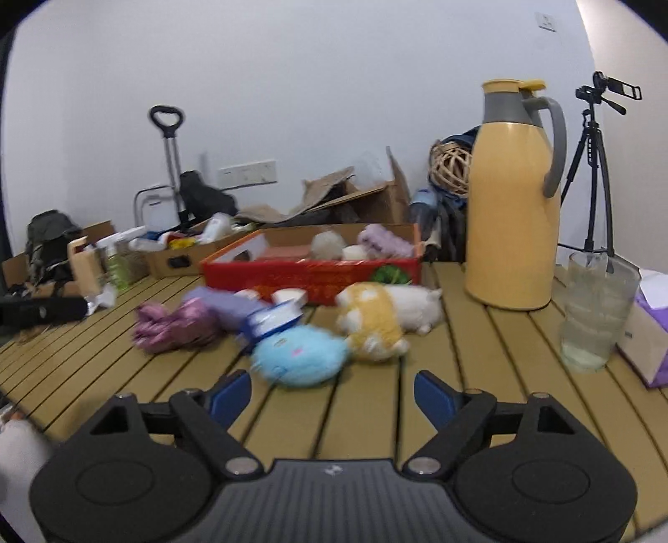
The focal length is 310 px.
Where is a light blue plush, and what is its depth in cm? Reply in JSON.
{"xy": [300, 355], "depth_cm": 27.3}
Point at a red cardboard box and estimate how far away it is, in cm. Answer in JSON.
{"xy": [235, 268], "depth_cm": 43.7}
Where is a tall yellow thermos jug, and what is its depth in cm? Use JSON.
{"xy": [516, 172], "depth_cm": 30.6}
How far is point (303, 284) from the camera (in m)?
0.424
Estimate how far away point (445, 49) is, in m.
0.806
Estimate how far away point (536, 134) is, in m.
0.287
